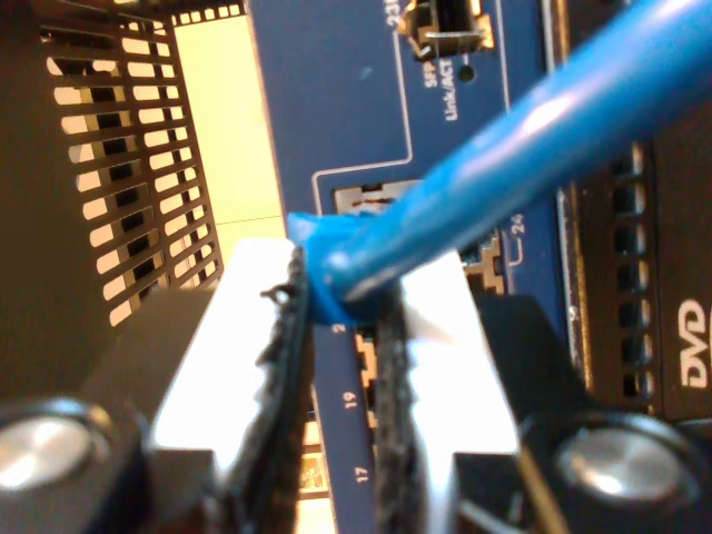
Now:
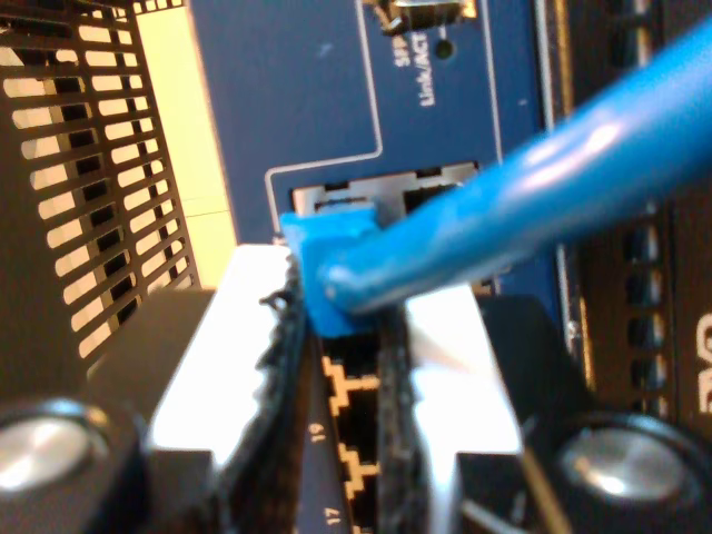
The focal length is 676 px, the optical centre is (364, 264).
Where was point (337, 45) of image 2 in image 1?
[376, 68]
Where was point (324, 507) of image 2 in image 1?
[354, 467]
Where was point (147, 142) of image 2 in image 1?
[181, 150]
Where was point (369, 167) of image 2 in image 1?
[401, 172]
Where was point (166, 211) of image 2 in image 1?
[197, 217]
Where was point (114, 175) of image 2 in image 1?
[151, 180]
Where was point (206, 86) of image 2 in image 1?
[265, 101]
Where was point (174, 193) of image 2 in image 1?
[205, 199]
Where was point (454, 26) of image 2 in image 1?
[475, 54]
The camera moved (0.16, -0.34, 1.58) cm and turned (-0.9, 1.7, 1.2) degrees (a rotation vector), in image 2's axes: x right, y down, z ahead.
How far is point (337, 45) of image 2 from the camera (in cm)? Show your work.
In image 1: (376, 68)
Lens distortion: small
Corrected for the turn = (376, 68) rotated by (0.9, -1.7, -1.2) degrees = (352, 56)
Parallax in x = 352 − 337 = 15 px
Pixels from centre = 352 − 364 = -12 px
Depth = (focal length × move right − pixels from centre × move ahead) ÷ parallax = (676 × 0.16 − (-12) × 1.58) ÷ 15 = (108.16 − (-18.96)) ÷ 15 = 127.12 ÷ 15 = 8.5 cm
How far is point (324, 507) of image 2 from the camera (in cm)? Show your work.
In image 1: (354, 467)
Lens distortion: small
Corrected for the turn = (354, 467) rotated by (0.9, -1.7, -1.2) degrees = (338, 456)
Parallax in y = 456 − 507 = -51 px
Pixels from centre = 456 − 264 = 192 px
Depth = (focal length × move down − pixels from centre × move ahead) ÷ parallax = (676 × (-0.34) − 192 × 1.58) ÷ (-51) = (-229.84 − 303.36) ÷ (-51) = -533.2 ÷ (-51) = 10.5 cm
